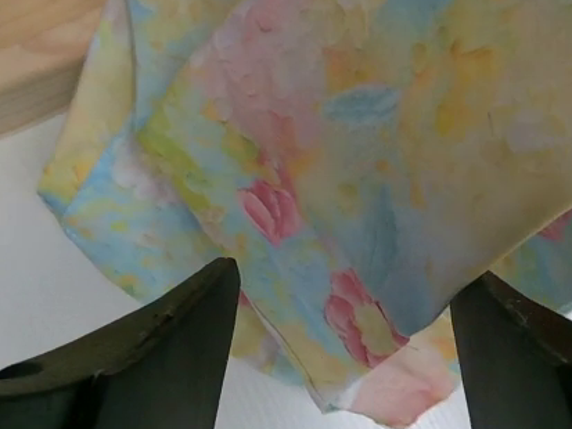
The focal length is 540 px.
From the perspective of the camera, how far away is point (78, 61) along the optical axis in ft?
0.836

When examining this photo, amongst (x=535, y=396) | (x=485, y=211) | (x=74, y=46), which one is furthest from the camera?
(x=74, y=46)

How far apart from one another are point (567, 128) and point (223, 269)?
0.289 feet

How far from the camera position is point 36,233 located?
0.299 m

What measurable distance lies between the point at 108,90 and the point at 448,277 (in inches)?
7.54

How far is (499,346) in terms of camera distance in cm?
10.3

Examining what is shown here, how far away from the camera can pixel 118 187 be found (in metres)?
0.286

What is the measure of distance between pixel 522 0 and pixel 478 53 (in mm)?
15

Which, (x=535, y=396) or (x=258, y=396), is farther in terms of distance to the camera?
(x=258, y=396)

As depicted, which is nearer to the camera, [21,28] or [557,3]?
[557,3]

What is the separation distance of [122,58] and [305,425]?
7.97 inches

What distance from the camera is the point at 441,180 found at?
0.133 m

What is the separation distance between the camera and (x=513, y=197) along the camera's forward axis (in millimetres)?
120

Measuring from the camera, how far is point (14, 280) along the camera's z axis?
0.299 meters

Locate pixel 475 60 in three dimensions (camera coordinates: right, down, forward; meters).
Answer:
(0.046, -0.037, 0.127)

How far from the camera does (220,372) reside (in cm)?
13.9

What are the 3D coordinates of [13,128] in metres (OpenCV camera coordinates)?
(-0.138, -0.045, 0.295)

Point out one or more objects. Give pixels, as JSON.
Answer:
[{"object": "skirt", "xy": [385, 377]}]
